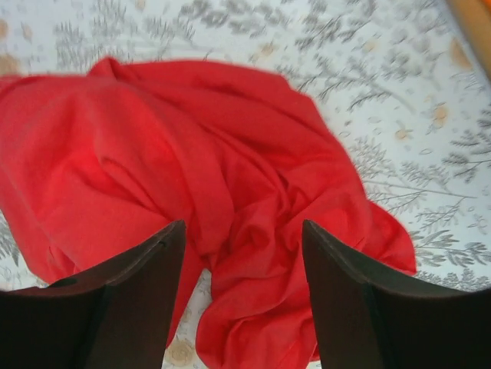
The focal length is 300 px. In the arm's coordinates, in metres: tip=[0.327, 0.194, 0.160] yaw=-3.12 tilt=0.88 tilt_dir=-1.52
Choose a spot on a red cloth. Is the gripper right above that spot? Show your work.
Red cloth: pixel (115, 153)
Spot straight below the gripper: (249, 213)
Gap right in the image ~ -0.095 m
Gap up in the image ~ 0.044 m
Image right, in the arm's axes = (cos(yaw), sin(yaw)) = (cos(-3.12), sin(-3.12)) = (-1.000, -0.022)
Image up, in the arm's axes = (-sin(yaw), cos(yaw)) = (0.022, -1.000)
Move = gap right * image right + gap up * image up = -0.095 * (-1.000, -0.022) + 0.044 * (0.022, -1.000) = (0.096, -0.042) m
Target = tip + move = (0.327, 0.194) + (0.096, -0.042) = (0.423, 0.152) m
Distance to move = sqrt(0.096**2 + (-0.042)**2) = 0.105 m
Lined up (within 0.02 m)? 0.105 >= 0.02, so no
